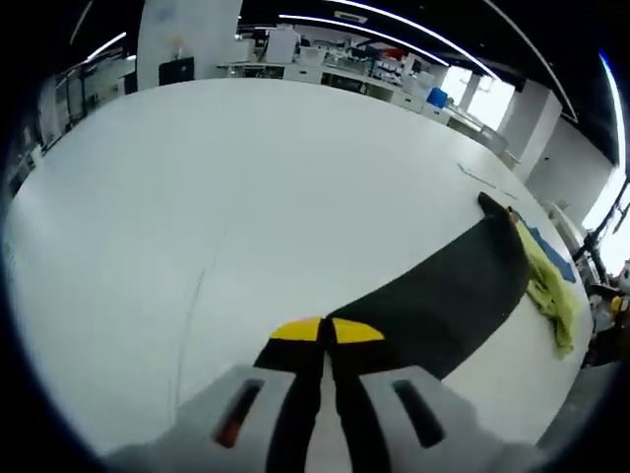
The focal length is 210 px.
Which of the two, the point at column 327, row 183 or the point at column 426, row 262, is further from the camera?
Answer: The point at column 327, row 183
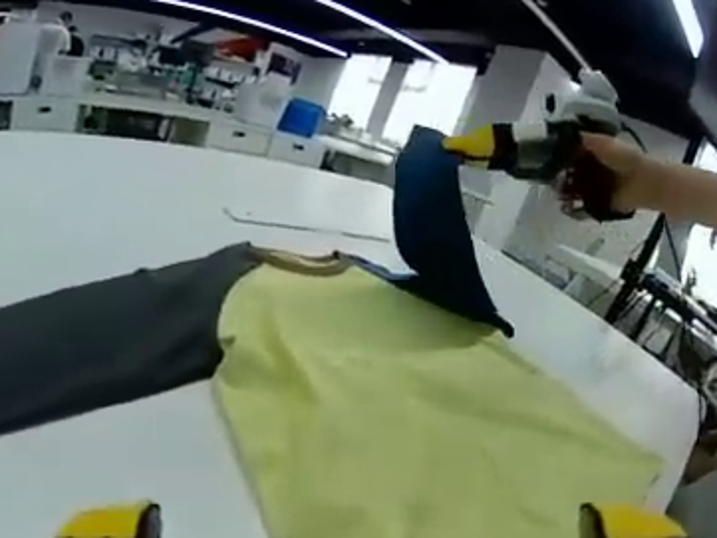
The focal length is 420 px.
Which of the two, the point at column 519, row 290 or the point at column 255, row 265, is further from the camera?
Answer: The point at column 519, row 290
